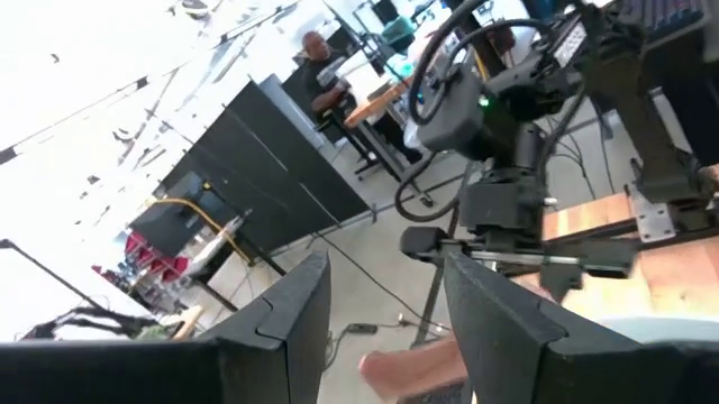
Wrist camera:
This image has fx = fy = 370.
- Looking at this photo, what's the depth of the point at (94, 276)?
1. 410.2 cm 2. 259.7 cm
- 2.
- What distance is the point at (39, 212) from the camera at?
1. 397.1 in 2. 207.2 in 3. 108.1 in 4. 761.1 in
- 3.
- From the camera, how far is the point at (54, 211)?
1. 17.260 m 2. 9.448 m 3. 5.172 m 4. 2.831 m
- 4.
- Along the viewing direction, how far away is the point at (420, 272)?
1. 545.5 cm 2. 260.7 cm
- 2.
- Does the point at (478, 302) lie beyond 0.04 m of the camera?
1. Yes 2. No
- 1.
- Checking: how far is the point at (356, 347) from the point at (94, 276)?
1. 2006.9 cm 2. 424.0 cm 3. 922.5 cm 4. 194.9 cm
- 4.
